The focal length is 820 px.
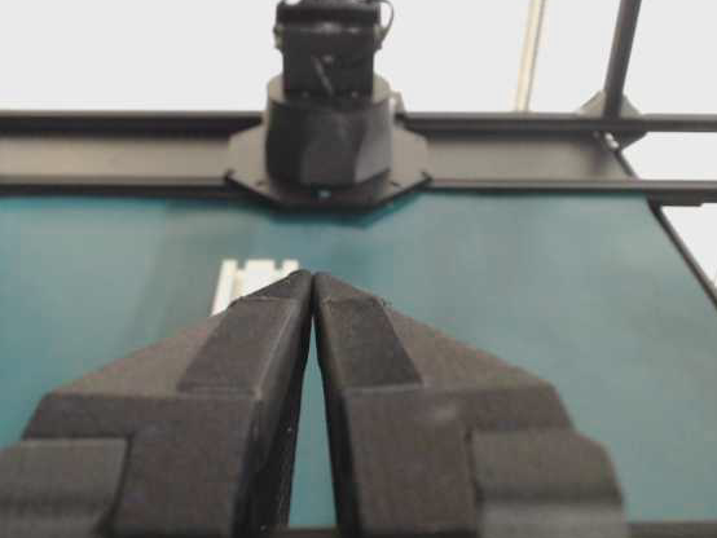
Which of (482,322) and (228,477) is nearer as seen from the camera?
(228,477)

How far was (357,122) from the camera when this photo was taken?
0.75 m

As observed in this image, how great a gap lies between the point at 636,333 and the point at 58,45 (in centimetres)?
86.4

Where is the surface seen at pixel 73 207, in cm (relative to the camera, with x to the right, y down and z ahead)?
(-27.5, -5.9, 78.5)

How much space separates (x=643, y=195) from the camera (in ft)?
2.77

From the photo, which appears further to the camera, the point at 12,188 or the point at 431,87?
the point at 431,87

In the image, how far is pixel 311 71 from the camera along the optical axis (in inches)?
28.48

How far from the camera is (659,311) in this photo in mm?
675

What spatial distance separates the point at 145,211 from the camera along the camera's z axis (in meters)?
0.78

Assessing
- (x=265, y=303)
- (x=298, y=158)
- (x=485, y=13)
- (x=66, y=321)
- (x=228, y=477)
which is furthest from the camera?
(x=485, y=13)

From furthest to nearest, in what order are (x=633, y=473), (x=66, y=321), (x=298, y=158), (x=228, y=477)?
(x=298, y=158) > (x=66, y=321) > (x=633, y=473) > (x=228, y=477)

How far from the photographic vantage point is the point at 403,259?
729mm

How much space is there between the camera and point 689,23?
1.19m

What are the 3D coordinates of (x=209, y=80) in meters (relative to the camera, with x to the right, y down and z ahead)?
(-0.212, -0.267, 1.155)

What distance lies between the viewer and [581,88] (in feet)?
3.97

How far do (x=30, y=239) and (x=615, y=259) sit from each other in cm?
52.5

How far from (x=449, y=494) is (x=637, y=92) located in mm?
1264

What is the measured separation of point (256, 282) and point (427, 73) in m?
0.62

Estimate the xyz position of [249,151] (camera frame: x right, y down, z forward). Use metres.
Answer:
(-0.113, -0.121, 0.846)

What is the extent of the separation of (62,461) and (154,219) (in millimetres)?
710

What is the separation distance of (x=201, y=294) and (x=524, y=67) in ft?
2.32

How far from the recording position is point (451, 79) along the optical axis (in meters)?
1.20

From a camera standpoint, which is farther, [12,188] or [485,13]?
[485,13]
